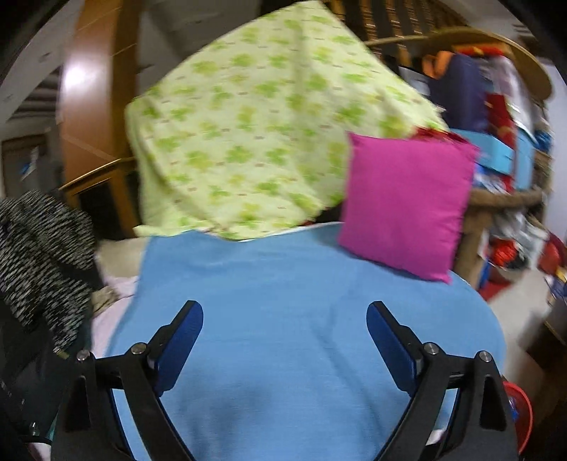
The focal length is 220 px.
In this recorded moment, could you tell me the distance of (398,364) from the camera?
7.2 cm

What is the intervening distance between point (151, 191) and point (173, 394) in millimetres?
997

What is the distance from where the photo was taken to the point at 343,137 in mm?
771

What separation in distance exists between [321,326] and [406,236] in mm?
301

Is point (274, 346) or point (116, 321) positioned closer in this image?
point (274, 346)

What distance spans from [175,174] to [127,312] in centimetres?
65.9

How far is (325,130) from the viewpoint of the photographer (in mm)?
812

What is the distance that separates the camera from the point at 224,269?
2.177ft

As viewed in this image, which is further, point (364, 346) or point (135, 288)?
point (135, 288)

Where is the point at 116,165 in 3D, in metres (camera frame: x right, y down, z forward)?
(-0.764, -0.360, 0.733)

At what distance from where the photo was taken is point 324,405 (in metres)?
0.272

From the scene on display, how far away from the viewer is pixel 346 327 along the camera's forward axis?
1.357ft

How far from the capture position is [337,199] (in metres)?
0.968

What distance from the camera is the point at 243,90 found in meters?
0.895

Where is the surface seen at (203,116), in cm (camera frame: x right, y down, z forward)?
(-39.8, -64.2, 90.9)

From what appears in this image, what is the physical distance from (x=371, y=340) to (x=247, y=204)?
0.786 metres

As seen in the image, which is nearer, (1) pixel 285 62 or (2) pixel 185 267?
(2) pixel 185 267

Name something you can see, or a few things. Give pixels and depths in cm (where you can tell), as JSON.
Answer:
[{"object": "red mesh trash basket", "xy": [522, 414]}, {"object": "blue cloth", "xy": [300, 319], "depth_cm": 45.0}, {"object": "green-patterned sheet", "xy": [255, 134], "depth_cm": 98.8}, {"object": "magenta pillow", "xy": [403, 209], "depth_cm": 47.4}]
